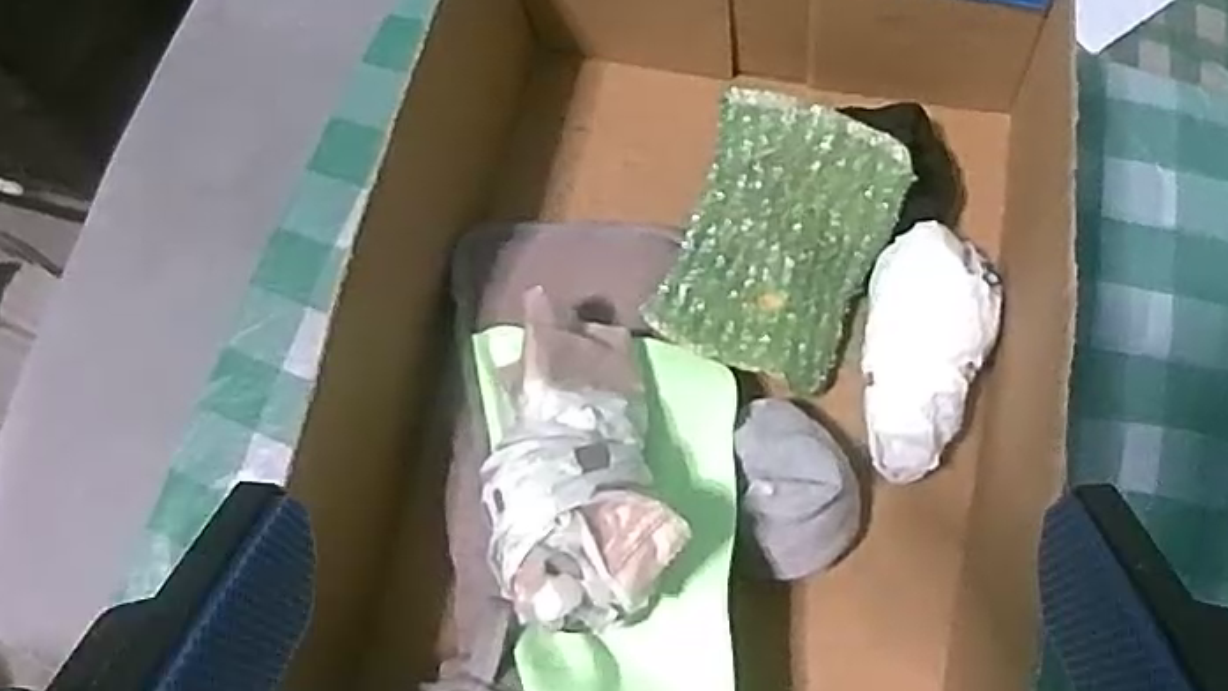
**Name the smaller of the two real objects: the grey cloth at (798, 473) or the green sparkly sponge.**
the grey cloth

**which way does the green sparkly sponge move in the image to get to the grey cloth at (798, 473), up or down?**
down

